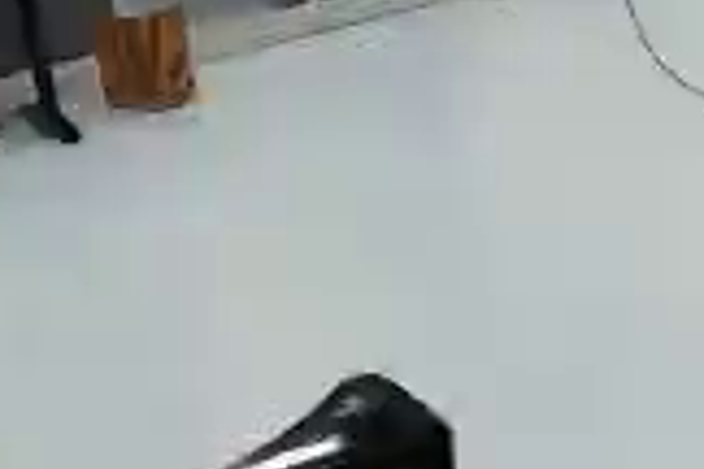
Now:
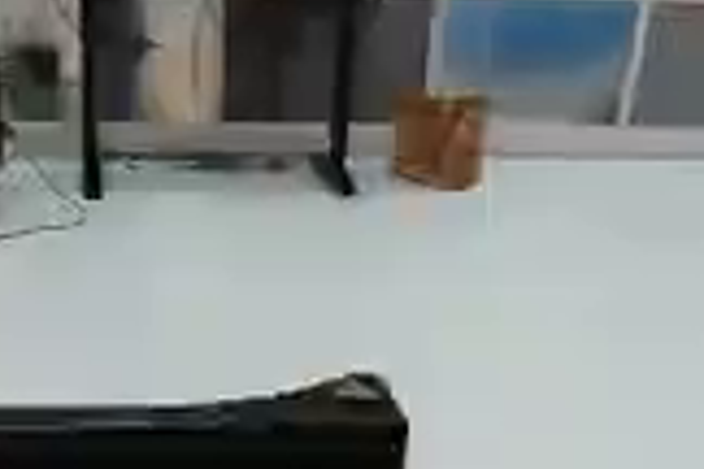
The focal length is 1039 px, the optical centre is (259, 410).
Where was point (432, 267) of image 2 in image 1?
[180, 190]
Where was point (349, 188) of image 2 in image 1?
[71, 134]
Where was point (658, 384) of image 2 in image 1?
[430, 244]
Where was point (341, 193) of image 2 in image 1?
[64, 141]
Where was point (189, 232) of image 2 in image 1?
out of view
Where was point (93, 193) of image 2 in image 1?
out of view
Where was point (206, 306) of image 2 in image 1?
out of view
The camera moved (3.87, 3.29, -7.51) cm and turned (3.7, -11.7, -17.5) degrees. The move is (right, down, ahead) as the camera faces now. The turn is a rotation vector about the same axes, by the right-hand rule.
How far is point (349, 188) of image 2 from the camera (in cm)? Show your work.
In image 1: (71, 134)
Lens distortion: small
With the camera's turn undone = (71, 134) rotated by (-3.7, 11.7, 17.5) degrees = (362, 195)
Disparity in x = 362 - 349 = 13 px
Pixels from centre = 362 - 259 = 103 px
Depth = (focal length * move right - pixels from centre * move ahead) / disparity = (1039 * 3.87 - 103 * (-7.51)) / 13 = (4020.93 - (-773.53)) / 13 = 4794.46 / 13 = 368.8 cm
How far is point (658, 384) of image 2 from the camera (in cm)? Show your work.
In image 1: (430, 244)
Lens distortion: small
With the camera's turn undone = (430, 244) rotated by (-3.7, 11.7, 17.5) degrees = (689, 399)
Disparity in x = 689 - 658 = 31 px
Pixels from centre = 689 - 259 = 430 px
Depth = (focal length * move right - pixels from centre * move ahead) / disparity = (1039 * 3.87 - 430 * (-7.51)) / 31 = (4020.93 - (-3229.3)) / 31 = 7250.23 / 31 = 233.9 cm
